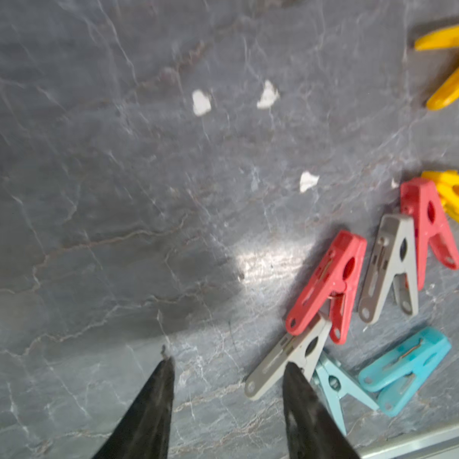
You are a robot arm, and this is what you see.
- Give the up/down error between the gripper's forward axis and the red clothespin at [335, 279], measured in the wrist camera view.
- 1.1 cm up.
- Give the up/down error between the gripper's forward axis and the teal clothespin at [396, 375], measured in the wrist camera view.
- 5.0 cm down.
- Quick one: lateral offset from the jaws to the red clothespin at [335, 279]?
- 5.3 cm to the right.
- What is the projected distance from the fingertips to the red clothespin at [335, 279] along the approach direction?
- ~3.8 cm.
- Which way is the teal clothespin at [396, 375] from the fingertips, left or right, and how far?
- 9.9 cm to the right.
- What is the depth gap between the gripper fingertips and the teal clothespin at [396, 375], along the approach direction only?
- ~3.3 cm.
